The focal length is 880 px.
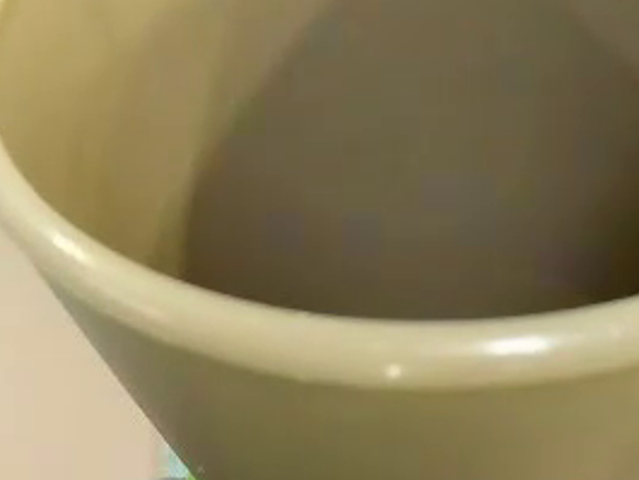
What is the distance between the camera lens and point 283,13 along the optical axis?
0.349 ft

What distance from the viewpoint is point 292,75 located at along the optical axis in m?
0.113

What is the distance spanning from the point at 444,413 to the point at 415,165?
83 mm

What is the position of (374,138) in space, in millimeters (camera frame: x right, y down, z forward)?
(8, -14, 124)

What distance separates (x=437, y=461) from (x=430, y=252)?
0.289 feet

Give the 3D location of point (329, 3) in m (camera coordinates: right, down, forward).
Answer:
(0.001, -0.030, 0.108)

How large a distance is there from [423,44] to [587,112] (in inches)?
0.96

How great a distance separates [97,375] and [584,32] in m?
0.391

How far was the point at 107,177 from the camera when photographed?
9.2 centimetres

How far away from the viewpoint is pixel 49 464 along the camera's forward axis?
16.95 inches

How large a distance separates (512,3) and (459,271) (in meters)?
0.049

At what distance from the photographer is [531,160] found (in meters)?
0.125

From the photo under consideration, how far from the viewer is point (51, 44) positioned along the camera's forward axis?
8.0 centimetres

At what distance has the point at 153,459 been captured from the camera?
428 mm

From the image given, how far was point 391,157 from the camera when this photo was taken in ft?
0.416

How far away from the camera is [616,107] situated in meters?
0.112

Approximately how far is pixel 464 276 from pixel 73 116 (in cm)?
7.8

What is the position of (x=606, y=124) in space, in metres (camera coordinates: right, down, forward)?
(0.039, -0.016, 0.114)
